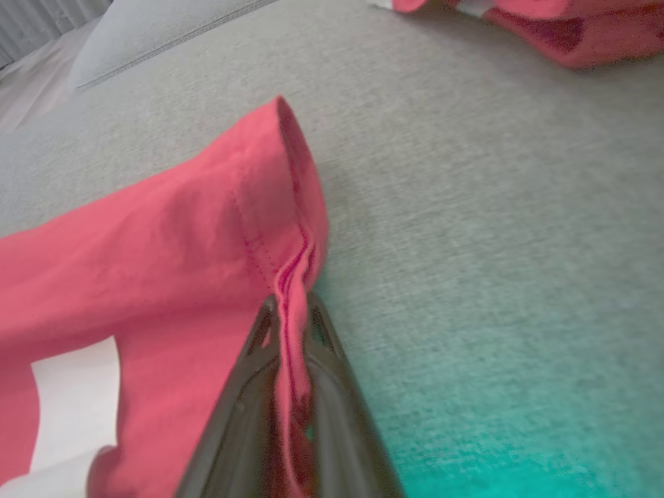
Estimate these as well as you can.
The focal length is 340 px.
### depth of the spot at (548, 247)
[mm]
95 mm

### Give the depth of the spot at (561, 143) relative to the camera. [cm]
11.4 cm

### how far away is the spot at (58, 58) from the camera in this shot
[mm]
2292 mm

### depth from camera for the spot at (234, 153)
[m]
0.103 m

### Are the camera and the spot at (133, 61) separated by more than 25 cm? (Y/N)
Y

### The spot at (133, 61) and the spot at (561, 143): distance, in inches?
22.0 in

